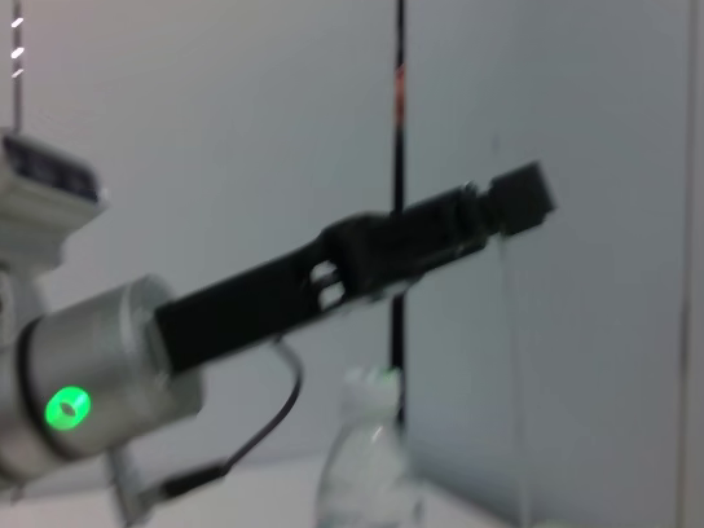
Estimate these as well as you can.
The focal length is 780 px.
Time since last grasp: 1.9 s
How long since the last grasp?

The last grasp was 1.9 s ago.

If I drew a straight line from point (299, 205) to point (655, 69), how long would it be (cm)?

41

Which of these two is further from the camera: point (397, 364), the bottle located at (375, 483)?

point (397, 364)

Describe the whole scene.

A silver robot arm with a glowing green ring holds out a black gripper in front of pale grey panels. A clear bottle with a white cap stands below it, and a dark cable hangs from the arm. The picture is rather blurry.

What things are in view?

Robot arm, black gripper, cable, bottle, pale panels

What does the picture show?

It shows a blurry view of a robot arm with a black gripper extended above a clear bottle.

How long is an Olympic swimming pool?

50 metres

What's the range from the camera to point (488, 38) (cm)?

76

